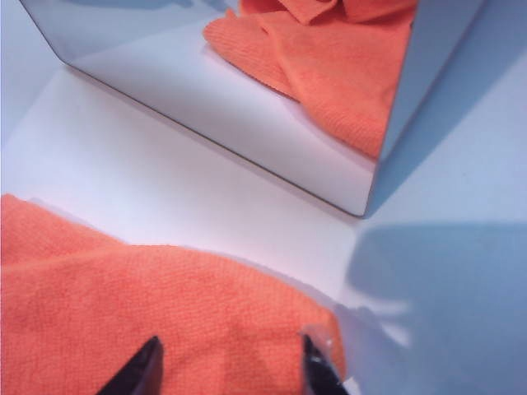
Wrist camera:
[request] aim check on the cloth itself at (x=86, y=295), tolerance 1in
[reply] No.
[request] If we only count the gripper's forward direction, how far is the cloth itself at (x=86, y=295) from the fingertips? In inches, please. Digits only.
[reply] 1.9
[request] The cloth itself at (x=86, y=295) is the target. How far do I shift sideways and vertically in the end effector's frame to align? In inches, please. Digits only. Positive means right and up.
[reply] (-2.6, -1.4)
